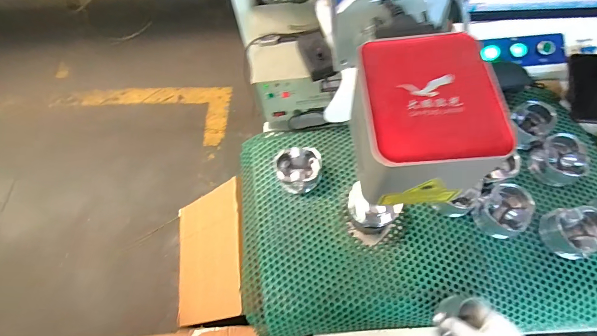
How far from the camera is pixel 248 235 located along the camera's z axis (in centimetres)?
58.7

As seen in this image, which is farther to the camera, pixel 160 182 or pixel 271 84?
pixel 160 182

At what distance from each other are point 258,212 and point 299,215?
7.9 cm

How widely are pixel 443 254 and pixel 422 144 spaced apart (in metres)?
0.40

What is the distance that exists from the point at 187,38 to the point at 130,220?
1286mm

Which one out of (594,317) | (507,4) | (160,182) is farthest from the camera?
(160,182)

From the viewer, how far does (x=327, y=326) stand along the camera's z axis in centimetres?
53.6

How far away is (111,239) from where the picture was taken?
1423 millimetres

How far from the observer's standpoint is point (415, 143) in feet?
0.75

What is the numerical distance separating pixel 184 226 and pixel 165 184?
280mm

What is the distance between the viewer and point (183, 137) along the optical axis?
5.264ft

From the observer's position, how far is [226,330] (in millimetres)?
1103

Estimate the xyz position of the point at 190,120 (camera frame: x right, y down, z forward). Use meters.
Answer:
(-0.562, -0.249, 1.634)

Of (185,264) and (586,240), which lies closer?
(586,240)

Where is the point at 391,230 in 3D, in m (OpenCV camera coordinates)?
(0.171, 0.115, 0.580)

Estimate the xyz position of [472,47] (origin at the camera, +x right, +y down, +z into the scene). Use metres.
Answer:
(0.142, -0.098, 0.256)

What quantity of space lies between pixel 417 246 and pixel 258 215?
29.4 centimetres

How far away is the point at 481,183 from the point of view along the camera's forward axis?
548mm

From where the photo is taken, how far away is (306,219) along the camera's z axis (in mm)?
591

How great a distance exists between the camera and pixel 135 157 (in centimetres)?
150.3

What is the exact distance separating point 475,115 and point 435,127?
0.100 feet

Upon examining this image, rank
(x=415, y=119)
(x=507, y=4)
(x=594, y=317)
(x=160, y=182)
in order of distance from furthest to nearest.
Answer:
1. (x=160, y=182)
2. (x=594, y=317)
3. (x=507, y=4)
4. (x=415, y=119)
